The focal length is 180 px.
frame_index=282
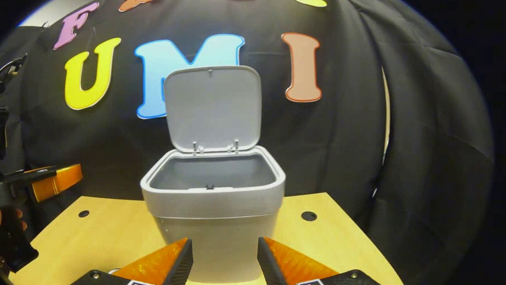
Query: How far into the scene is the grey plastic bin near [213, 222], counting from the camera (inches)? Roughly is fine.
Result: 8 inches
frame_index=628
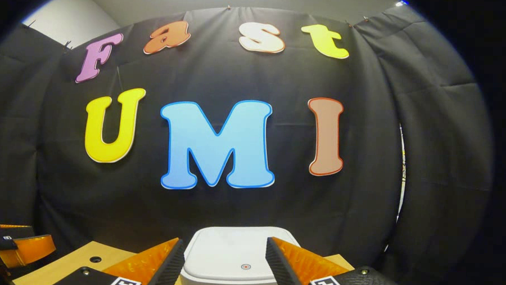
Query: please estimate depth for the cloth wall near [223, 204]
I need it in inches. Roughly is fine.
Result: 20 inches
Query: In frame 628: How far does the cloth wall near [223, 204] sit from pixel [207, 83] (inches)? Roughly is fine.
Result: 17 inches
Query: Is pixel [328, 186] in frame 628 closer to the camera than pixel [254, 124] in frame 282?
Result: No
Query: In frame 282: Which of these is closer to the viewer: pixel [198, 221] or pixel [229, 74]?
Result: Pixel [198, 221]
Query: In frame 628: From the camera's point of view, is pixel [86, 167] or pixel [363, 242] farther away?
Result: Pixel [363, 242]
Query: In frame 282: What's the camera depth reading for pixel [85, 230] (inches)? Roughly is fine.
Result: 12 inches
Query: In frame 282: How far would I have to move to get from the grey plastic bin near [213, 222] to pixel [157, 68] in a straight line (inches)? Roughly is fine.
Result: 19 inches
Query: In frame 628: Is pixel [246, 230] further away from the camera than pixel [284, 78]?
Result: No
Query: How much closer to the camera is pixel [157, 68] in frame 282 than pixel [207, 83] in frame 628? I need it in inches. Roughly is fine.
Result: 4 inches
